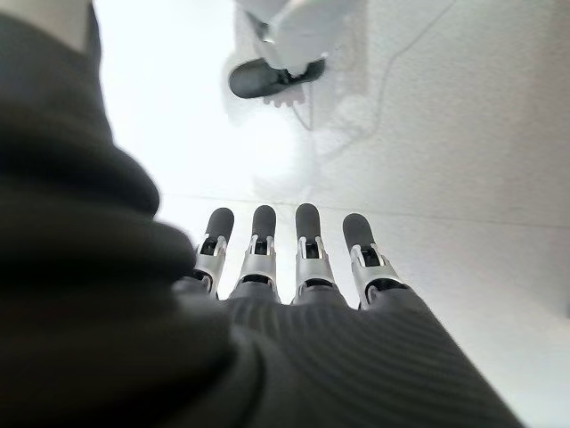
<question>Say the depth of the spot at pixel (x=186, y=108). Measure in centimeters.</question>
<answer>54.9</answer>
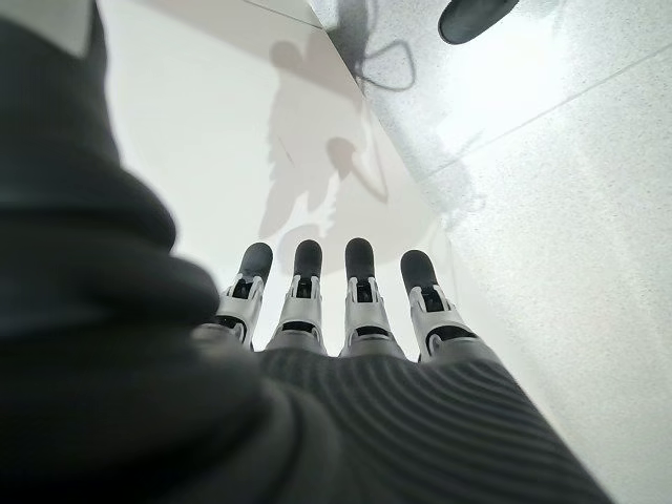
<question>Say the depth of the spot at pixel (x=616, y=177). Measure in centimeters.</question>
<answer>51.4</answer>
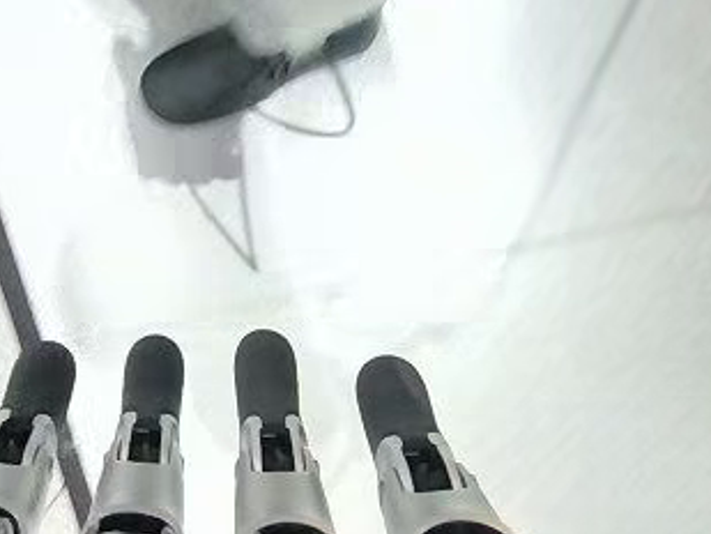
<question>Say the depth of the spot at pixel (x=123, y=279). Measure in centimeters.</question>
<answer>57.3</answer>
